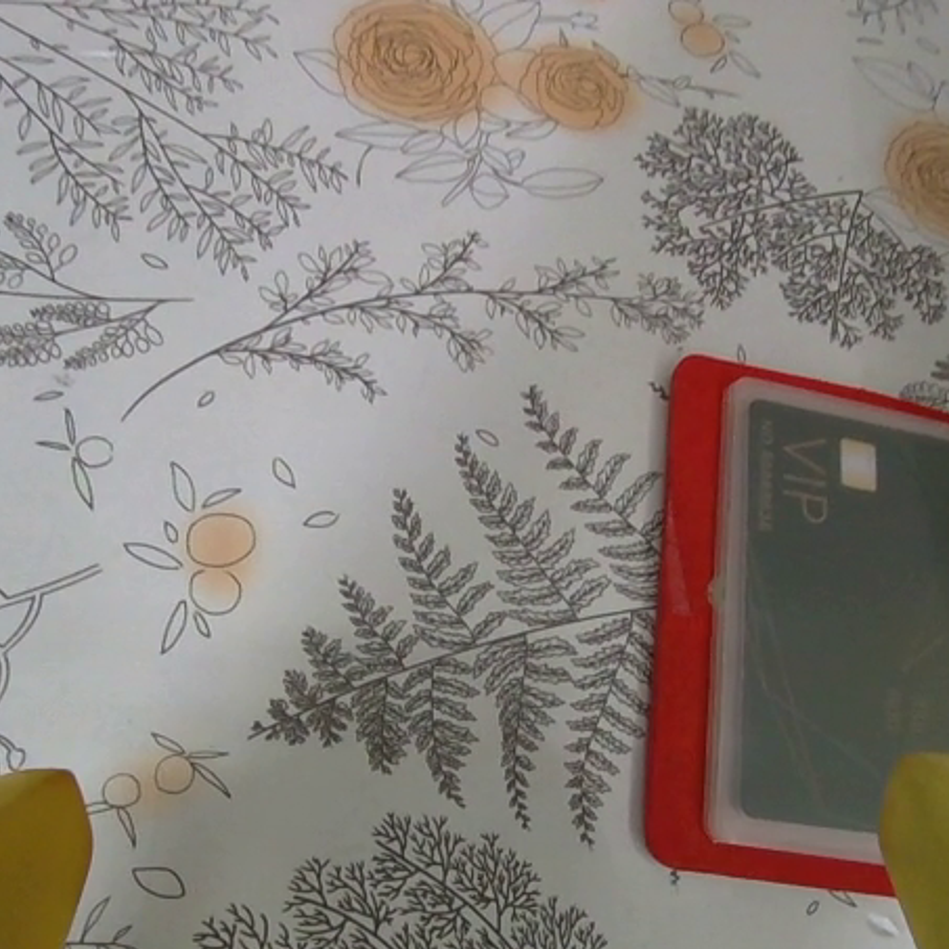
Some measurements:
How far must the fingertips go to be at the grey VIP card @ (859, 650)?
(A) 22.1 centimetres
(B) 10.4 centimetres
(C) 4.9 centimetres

B

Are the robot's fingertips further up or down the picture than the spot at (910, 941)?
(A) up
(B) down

A

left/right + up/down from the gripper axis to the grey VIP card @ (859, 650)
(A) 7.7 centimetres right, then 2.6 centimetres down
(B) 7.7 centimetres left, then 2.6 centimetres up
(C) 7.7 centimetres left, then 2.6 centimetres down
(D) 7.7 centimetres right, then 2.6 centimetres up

A

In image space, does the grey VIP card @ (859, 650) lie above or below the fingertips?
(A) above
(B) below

A

